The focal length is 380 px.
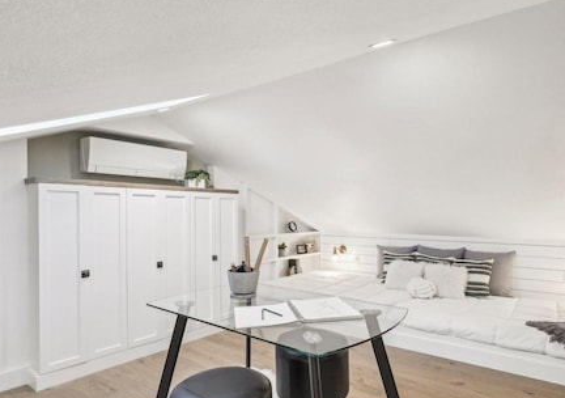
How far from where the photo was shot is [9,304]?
3015 millimetres

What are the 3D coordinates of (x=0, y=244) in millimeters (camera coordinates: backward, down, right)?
(-2997, 345, -2065)

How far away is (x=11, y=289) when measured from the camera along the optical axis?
119 inches

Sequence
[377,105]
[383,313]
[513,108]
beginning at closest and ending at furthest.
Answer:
[383,313]
[513,108]
[377,105]

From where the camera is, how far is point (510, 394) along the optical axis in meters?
2.46

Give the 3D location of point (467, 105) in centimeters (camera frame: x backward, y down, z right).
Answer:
(-259, -64, 128)

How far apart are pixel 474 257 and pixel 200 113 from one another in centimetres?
314

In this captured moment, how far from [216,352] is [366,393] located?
4.99 ft

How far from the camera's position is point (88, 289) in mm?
3210

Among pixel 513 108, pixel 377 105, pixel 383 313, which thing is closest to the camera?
pixel 383 313

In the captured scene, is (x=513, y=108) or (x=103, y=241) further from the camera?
(x=103, y=241)

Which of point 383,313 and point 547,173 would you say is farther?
point 547,173

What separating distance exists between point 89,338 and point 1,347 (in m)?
0.56

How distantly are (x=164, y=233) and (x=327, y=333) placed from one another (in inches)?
96.4

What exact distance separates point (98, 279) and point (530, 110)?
3489 millimetres

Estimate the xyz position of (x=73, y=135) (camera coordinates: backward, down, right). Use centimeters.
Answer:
(-363, -55, -184)

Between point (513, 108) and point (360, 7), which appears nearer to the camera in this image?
point (360, 7)

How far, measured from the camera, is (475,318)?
305cm

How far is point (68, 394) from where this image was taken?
2800mm

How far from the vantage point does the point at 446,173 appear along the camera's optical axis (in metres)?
3.35

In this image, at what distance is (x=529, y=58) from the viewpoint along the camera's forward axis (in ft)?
6.95

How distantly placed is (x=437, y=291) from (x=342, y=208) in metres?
1.48

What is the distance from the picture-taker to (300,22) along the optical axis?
121 centimetres
